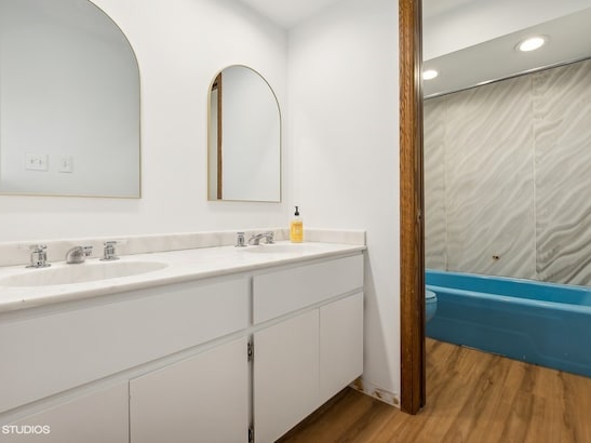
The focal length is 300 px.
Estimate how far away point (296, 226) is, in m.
1.864
